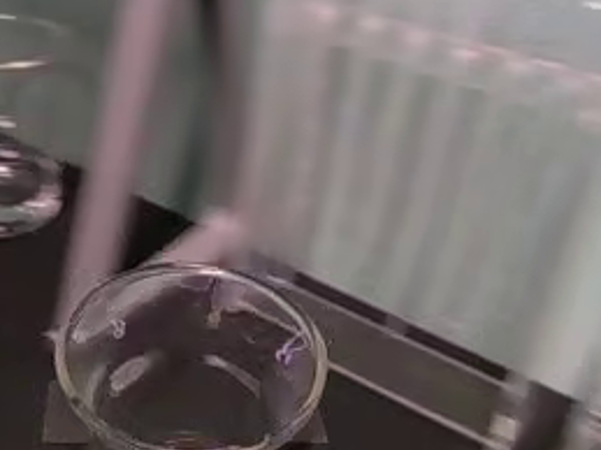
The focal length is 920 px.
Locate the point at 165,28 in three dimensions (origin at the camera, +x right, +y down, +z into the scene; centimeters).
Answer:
(-6.2, -9.0, 41.2)

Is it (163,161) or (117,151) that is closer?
(117,151)

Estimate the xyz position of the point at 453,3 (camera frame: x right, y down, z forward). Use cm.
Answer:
(6.6, -9.7, 40.8)

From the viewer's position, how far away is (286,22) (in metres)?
0.429

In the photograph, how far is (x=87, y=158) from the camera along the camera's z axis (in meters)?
0.628

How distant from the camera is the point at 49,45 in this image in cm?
54.4

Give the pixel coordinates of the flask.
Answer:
(191,376)

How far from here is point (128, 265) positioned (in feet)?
1.778

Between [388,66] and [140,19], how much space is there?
0.471 feet

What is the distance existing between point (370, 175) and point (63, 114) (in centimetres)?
23.3

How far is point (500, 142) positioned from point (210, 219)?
18.3 cm

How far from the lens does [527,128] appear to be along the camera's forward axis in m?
0.462

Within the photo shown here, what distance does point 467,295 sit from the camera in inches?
20.50

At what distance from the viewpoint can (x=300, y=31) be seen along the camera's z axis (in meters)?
0.436

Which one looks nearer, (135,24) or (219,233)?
(135,24)

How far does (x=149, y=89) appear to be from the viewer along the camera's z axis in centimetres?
41.7
